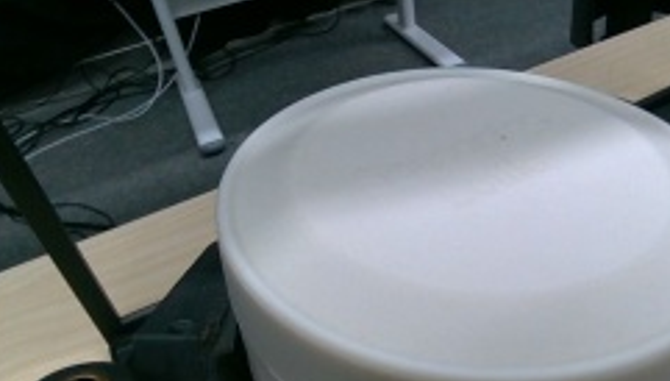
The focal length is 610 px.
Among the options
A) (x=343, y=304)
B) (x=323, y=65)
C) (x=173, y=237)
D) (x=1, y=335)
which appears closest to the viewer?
(x=343, y=304)

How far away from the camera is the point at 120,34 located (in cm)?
206.2

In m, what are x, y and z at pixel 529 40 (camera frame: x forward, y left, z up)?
(1.853, -0.603, 0.462)

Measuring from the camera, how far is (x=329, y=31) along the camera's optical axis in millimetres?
2180

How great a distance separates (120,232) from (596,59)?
0.359 meters

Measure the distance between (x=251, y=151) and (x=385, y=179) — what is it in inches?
0.66

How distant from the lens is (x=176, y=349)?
70 mm

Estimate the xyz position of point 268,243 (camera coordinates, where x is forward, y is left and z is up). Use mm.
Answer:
(61, 6, -5)

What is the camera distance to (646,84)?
1.345 feet

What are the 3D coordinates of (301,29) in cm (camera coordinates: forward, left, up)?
(224.5, 11.2, 57.5)

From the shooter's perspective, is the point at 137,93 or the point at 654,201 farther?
the point at 137,93

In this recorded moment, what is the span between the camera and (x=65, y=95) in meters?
2.103

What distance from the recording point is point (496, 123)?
7.5 centimetres

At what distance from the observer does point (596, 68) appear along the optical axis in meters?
0.441

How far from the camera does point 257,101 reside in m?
1.848

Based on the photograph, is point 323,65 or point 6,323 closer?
point 6,323

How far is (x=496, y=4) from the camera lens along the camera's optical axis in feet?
6.942

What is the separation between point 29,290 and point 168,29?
1.552 metres

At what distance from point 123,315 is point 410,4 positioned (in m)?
1.773

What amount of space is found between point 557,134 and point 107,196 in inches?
65.56

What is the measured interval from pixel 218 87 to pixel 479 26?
2.844 ft

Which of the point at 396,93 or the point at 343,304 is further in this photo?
the point at 396,93

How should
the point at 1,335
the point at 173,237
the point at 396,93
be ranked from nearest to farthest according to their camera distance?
the point at 396,93 < the point at 1,335 < the point at 173,237
